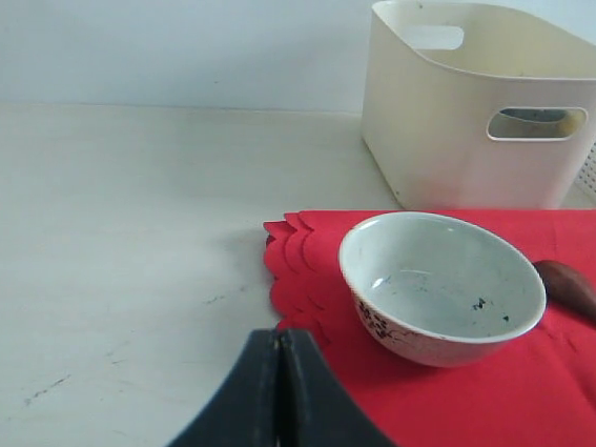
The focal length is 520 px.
Question: What about the pale bowl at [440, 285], within 55 cm of the jaw tips?
Answer: Yes

Question: Which way, and how far, should the hand shift sideways to be centered on the cream bin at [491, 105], in centimeters?
Answer: Right: 15.3 cm

Question: How far forward, along the gripper's axis, is the cream bin from the tips of the jaws, in centimeters?
Answer: Roughly 28.6 cm

